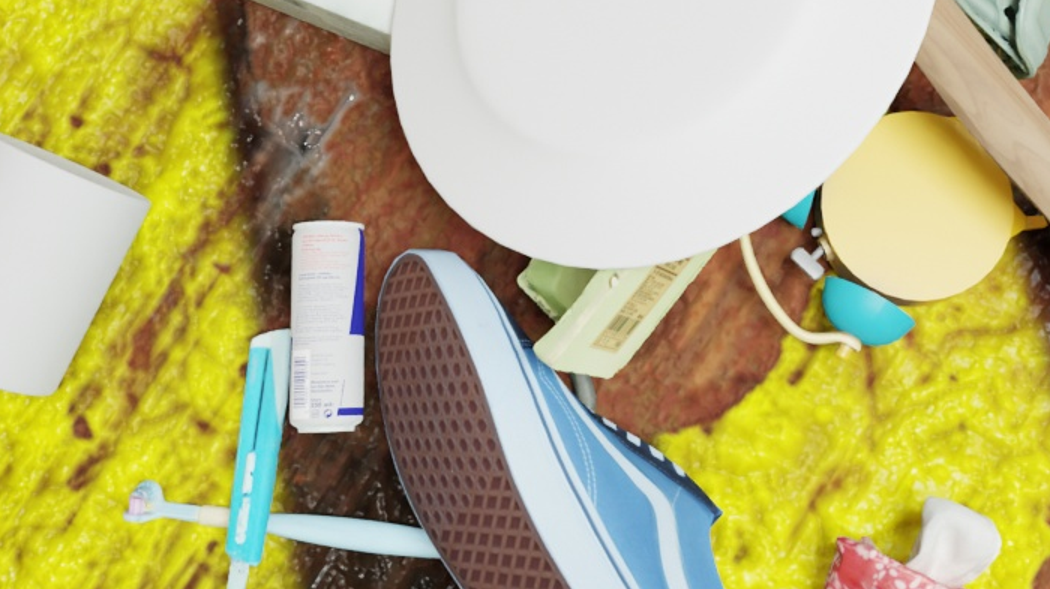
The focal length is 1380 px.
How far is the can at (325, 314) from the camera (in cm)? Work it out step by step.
Opposite edges: (326, 221), (325, 434)
True size ≈ 9.7 cm
Apparent size = √((326 - 325)² + (434 - 221)²) = 213 px
Depth = focal length × true size / apparent size = 1380 × 9.7 / 213 = 62.8 cm
